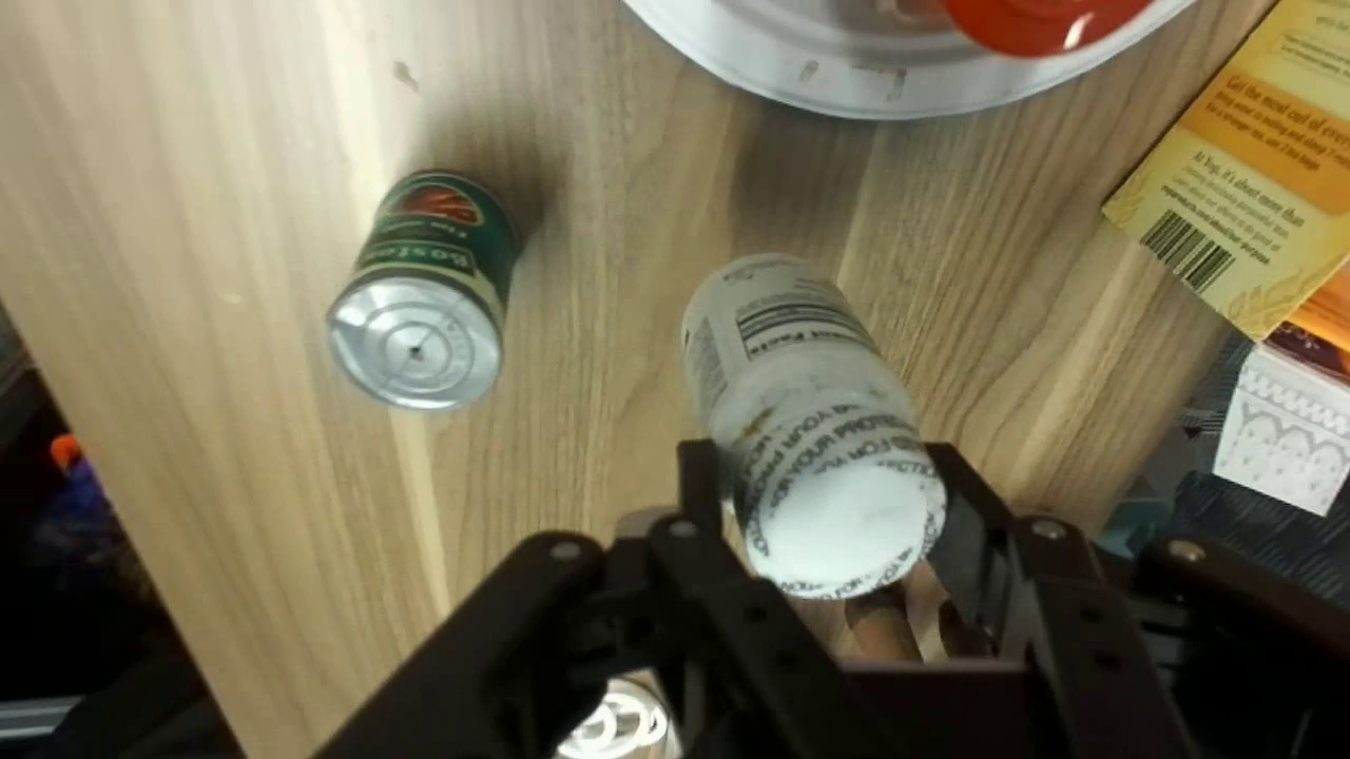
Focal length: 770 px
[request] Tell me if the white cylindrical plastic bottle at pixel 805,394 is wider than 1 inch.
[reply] Yes
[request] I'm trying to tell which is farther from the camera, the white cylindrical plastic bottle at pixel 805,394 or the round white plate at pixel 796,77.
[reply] The round white plate is further.
